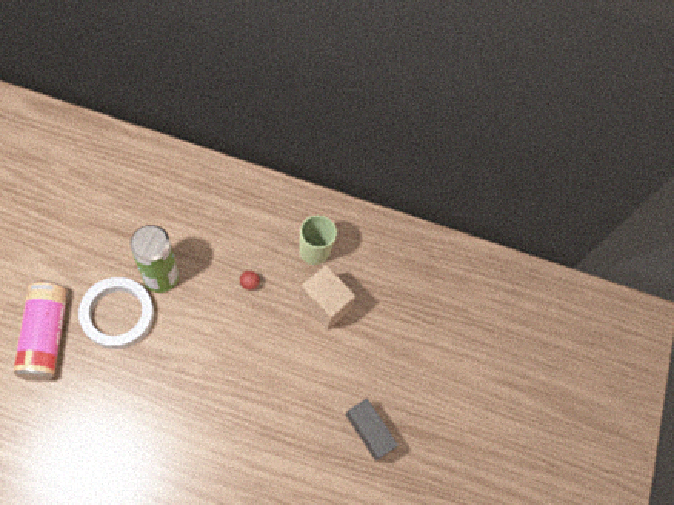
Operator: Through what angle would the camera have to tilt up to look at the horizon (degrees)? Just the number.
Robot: 66
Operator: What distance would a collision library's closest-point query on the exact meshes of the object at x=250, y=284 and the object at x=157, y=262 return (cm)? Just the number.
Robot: 9.1
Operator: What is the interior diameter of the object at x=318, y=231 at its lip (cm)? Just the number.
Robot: 5.0
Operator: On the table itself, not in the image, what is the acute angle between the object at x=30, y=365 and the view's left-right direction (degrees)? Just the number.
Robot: 89
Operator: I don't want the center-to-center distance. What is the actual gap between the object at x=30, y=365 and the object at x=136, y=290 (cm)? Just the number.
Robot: 2.1
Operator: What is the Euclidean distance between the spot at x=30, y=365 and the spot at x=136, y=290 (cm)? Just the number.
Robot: 17.8
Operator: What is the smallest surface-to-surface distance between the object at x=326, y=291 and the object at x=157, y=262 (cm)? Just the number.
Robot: 18.3
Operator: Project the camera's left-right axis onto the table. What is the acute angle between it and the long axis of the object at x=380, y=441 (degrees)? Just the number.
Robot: 56
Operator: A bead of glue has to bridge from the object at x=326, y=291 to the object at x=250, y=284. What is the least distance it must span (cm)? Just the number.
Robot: 6.3
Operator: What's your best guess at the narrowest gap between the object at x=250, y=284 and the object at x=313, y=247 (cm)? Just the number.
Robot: 7.4
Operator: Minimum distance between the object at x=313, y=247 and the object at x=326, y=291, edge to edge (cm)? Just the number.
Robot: 2.4
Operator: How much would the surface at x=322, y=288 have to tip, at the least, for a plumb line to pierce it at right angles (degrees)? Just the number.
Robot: 0
